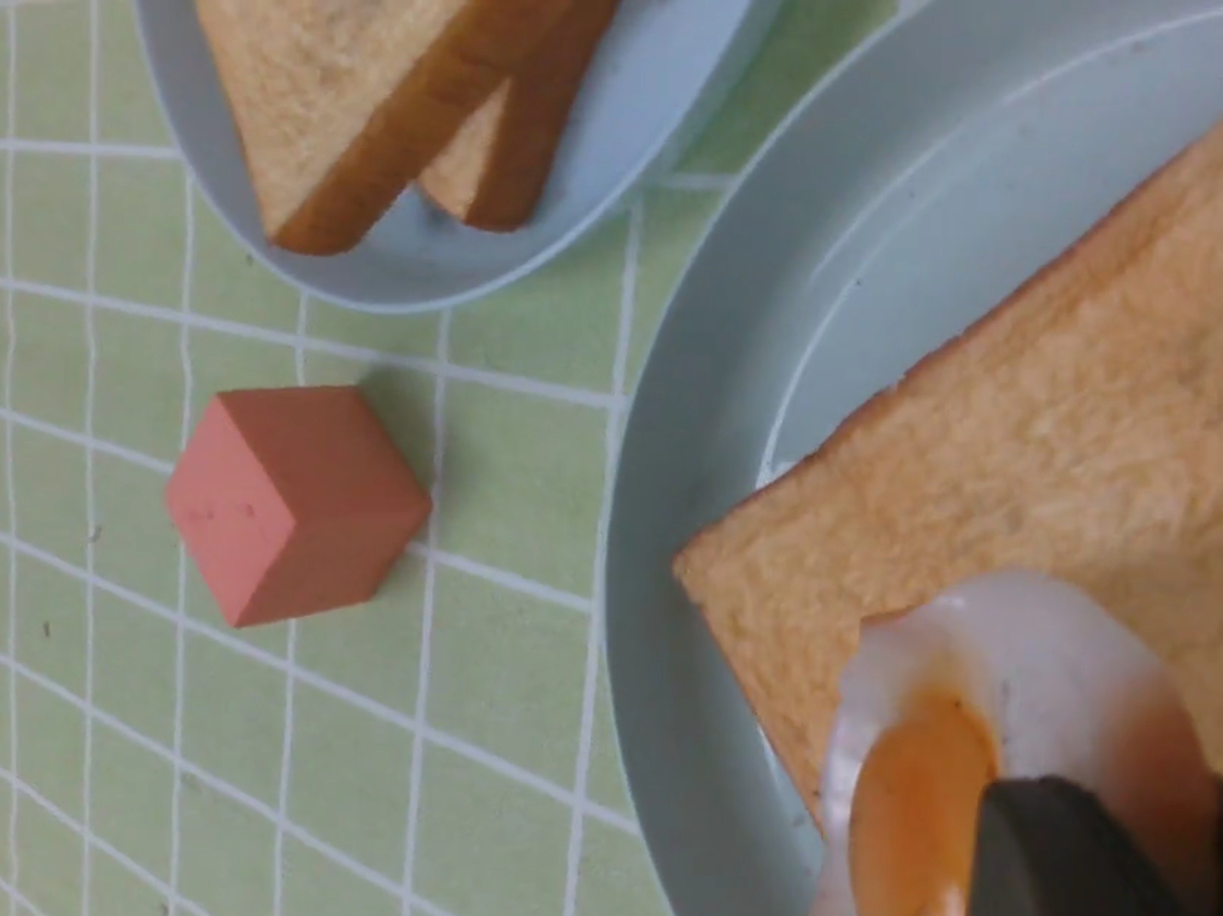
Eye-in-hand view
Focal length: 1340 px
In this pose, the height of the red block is 1.4 inches.
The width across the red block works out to 1.9 inches.
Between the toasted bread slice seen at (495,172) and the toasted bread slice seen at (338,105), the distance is 1.2 inches.
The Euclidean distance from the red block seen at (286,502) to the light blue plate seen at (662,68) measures 4.2 inches.
